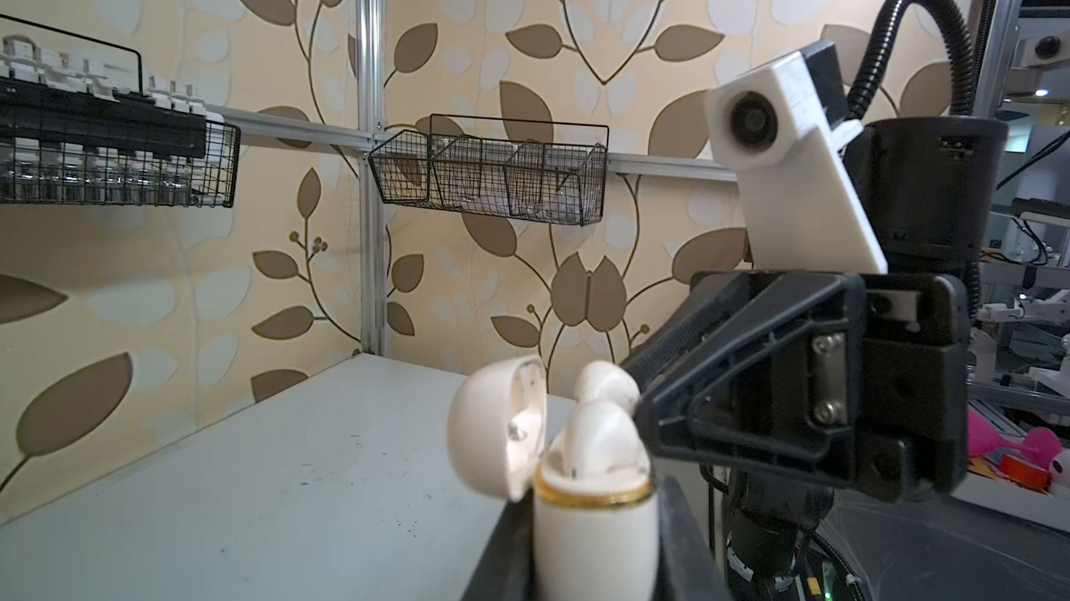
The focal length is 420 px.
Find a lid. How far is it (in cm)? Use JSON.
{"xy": [500, 401], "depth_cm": 7.7}
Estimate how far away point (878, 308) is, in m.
0.147
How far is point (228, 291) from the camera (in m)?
0.637
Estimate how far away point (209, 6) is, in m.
0.573
